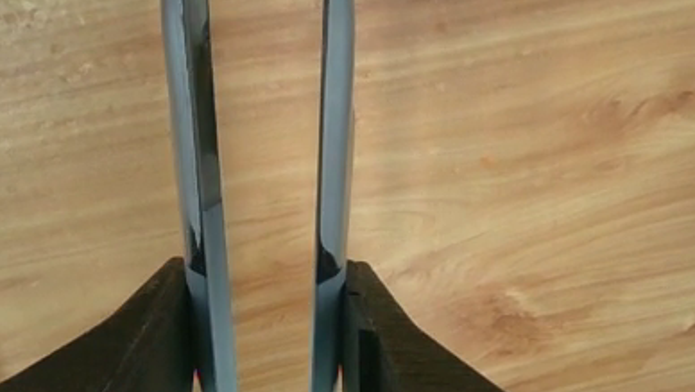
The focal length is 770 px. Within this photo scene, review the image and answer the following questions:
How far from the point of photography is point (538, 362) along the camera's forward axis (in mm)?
315

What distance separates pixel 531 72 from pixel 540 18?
0.017m

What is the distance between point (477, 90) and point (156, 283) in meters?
0.131

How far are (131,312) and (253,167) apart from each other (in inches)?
4.69

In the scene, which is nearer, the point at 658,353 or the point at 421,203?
the point at 421,203

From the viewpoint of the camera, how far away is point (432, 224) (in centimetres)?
25.7

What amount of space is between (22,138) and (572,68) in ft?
0.521

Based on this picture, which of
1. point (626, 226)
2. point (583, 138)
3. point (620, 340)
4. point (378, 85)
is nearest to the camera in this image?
point (378, 85)

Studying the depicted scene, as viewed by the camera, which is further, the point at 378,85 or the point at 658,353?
the point at 658,353

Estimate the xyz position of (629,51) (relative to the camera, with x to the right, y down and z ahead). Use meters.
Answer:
(0.082, -0.042, 0.228)

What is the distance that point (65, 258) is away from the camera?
239 mm

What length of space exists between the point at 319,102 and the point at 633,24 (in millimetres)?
92

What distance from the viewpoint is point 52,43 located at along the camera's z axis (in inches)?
7.63

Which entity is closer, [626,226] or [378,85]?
[378,85]

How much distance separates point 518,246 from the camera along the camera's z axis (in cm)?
27.1

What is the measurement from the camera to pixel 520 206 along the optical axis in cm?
26.0

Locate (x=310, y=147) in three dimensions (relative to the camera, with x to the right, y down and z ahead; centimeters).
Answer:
(-1.1, -1.4, 22.9)

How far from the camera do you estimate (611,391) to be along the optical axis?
0.337m

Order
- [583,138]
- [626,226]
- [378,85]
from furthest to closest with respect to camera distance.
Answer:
[626,226]
[583,138]
[378,85]

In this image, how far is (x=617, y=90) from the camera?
23.6 centimetres

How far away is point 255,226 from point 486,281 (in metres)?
0.089

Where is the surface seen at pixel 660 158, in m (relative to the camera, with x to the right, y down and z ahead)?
(0.101, -0.012, 0.257)

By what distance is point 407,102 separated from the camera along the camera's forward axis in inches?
8.87
